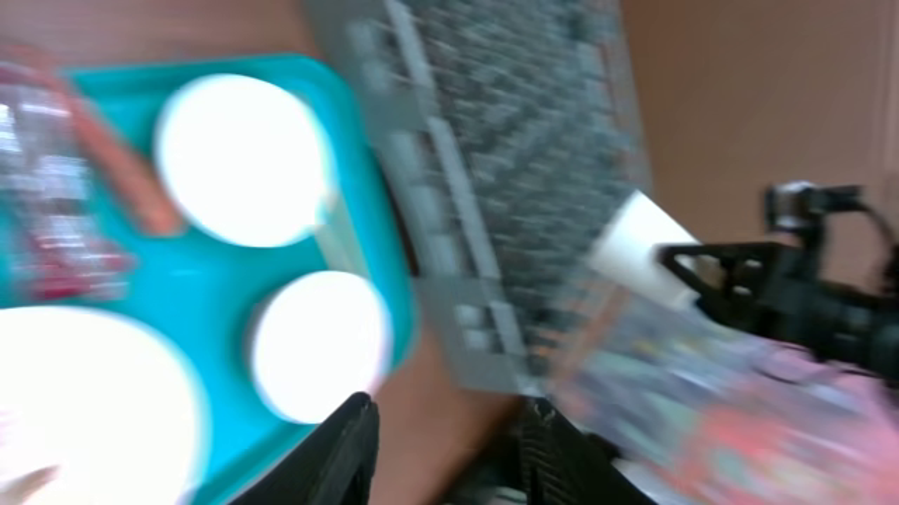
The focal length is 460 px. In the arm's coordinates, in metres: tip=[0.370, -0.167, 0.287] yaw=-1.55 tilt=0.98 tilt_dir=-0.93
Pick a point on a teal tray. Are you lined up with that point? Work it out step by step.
Teal tray: at (201, 279)
Spot straight below the gripper: (92, 320)
Offset right in the picture ≈ 0.069 m
Offset up in the picture ≈ 0.025 m
Picture right, in the arm's axes = (cos(yaw), sin(yaw)) = (cos(-1.55), sin(-1.55)) = (0.021, -1.000)
Picture up, in the arm's axes = (-sin(yaw), cos(yaw)) = (1.000, 0.021)
Move = offset right × picture right + offset up × picture up = 0.069 × (0.021, -1.000) + 0.025 × (1.000, 0.021) = (0.026, -0.068) m
Target = tip + move = (0.370, -0.167) + (0.026, -0.068) = (0.396, -0.235) m
Distance to move = √(0.026² + (-0.068)²) = 0.073 m
Lined up (within 0.02 m)? 0.073 ≥ 0.02, so no
